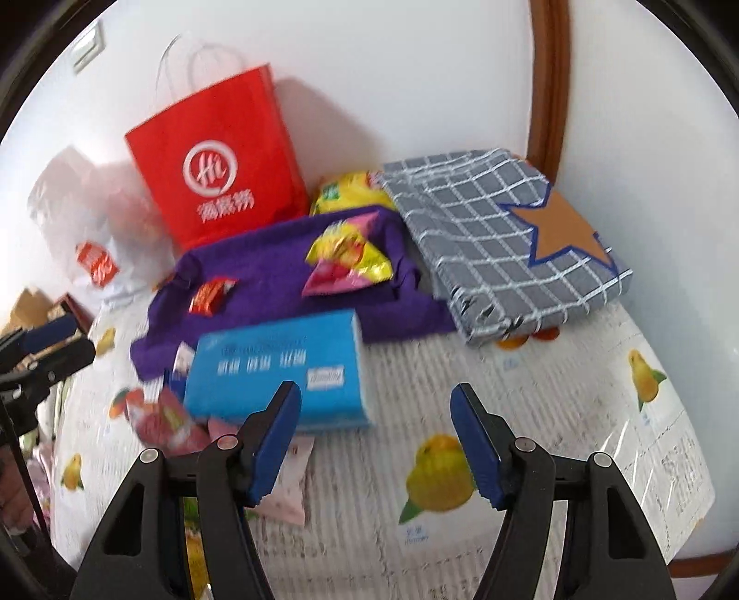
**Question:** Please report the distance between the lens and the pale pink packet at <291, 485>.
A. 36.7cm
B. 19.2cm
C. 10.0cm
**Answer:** B

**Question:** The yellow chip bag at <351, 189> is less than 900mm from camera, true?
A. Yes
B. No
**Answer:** A

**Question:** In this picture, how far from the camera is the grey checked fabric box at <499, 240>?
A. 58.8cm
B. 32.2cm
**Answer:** B

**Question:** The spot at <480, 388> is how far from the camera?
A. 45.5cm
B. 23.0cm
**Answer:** B

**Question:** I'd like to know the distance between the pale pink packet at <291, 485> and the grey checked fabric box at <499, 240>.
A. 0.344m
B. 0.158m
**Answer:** A

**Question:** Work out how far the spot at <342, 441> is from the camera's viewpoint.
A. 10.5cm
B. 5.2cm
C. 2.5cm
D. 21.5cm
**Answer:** D

